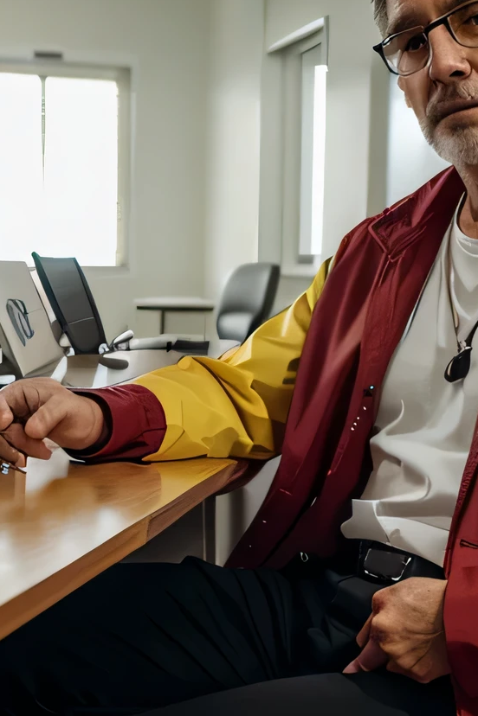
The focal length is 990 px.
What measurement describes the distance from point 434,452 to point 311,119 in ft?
15.8

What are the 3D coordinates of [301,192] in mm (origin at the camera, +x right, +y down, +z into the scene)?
(378, -990, 5927)

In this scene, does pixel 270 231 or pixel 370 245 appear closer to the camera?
pixel 370 245

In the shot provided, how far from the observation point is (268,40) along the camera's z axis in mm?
5936

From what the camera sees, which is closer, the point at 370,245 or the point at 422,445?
the point at 422,445

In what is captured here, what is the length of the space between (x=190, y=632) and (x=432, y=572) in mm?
328

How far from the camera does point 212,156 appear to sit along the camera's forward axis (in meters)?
7.05

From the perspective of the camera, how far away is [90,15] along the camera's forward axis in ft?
22.9

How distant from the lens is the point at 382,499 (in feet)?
4.08

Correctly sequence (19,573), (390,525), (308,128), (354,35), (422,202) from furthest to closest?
1. (308,128)
2. (354,35)
3. (422,202)
4. (390,525)
5. (19,573)

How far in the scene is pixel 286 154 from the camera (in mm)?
5972

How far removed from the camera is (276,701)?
0.96m

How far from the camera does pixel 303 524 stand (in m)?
1.34

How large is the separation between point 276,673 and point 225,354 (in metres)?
0.54

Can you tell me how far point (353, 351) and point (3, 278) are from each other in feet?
5.05

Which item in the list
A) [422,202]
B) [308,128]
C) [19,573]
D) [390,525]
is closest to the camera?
[19,573]

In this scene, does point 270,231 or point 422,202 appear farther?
point 270,231

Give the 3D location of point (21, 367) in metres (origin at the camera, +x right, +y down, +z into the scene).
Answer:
(-0.54, 0.03, 2.50)

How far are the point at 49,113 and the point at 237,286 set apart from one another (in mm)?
2888

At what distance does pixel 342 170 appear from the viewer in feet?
15.6

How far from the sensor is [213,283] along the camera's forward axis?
7.02 m

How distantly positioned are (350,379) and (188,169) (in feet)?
19.9

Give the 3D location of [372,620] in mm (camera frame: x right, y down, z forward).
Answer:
(132, 259, 969)
